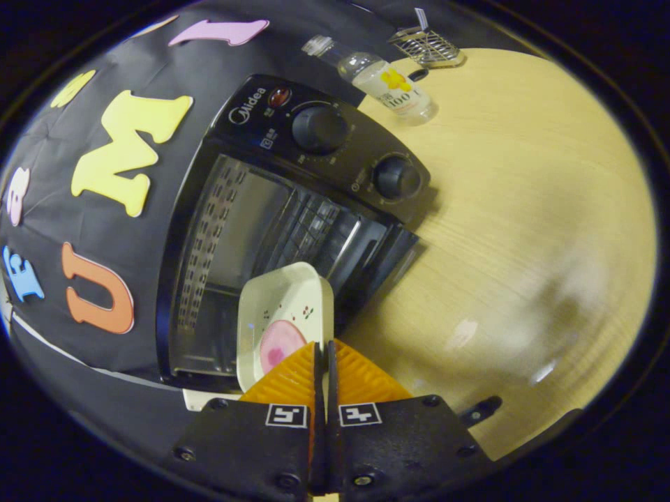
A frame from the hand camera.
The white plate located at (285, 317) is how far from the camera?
18.9 cm.
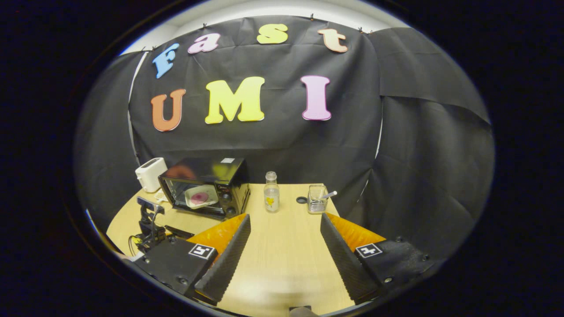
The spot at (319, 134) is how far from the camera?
79.6 cm.
